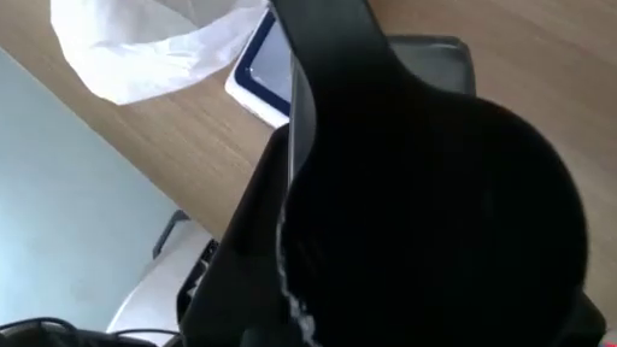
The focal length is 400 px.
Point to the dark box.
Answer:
(439, 60)

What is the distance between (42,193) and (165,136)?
128.1cm

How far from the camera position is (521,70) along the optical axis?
34.4 cm

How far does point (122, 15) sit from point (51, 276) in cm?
127.5

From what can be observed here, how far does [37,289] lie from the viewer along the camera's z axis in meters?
1.387

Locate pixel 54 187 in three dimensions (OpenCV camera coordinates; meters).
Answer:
(-0.890, 0.047, 1.423)

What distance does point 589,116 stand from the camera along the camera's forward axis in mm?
326

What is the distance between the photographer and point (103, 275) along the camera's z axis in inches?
52.93

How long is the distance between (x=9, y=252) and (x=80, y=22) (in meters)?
1.382

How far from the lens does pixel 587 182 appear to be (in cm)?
32.1

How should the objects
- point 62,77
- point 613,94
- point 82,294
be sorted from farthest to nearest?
point 82,294 → point 62,77 → point 613,94

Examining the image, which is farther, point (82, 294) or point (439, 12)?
point (82, 294)

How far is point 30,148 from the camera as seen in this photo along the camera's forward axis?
1463 mm

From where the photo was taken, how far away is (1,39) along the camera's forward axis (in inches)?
19.61

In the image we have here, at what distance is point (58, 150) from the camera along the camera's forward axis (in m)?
1.437

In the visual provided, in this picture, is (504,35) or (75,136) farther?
(75,136)

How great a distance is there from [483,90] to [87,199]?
1397 millimetres

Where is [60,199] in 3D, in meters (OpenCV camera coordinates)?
(-0.860, 0.088, 1.411)
